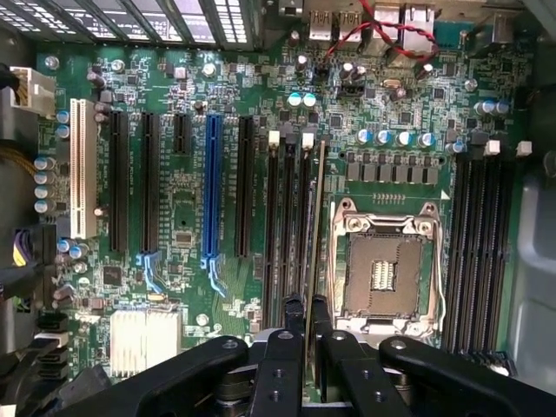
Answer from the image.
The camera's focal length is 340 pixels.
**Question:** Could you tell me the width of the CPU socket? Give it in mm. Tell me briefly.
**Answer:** 75 mm

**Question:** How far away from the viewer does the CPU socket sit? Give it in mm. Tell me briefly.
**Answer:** That's 230 mm.

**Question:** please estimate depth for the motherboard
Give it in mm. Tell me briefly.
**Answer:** It's roughly 226 mm from the lens.

